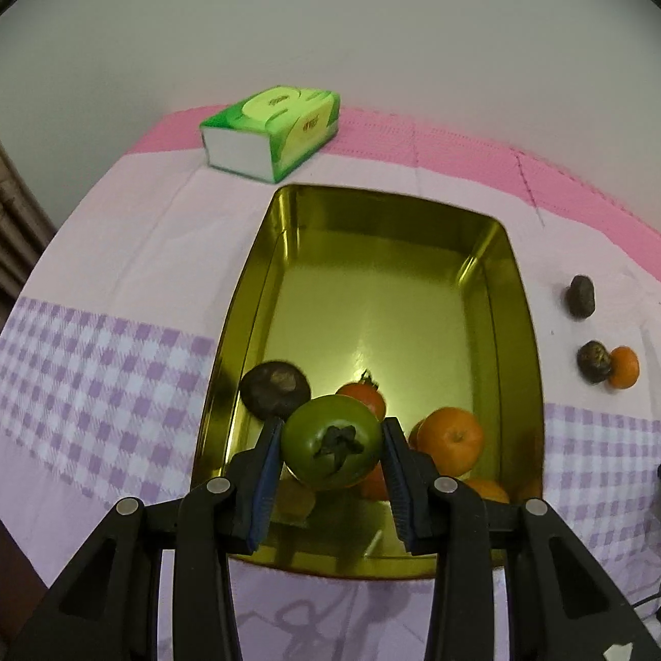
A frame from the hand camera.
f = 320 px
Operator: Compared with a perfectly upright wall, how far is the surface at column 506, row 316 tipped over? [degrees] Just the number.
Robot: 1
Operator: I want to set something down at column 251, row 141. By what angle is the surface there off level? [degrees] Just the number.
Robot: 86
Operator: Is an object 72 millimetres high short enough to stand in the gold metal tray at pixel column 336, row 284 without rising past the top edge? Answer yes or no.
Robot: no
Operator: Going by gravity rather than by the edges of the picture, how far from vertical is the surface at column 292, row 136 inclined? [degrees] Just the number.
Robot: 2
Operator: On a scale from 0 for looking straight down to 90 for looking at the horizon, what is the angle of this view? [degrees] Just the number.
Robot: 27
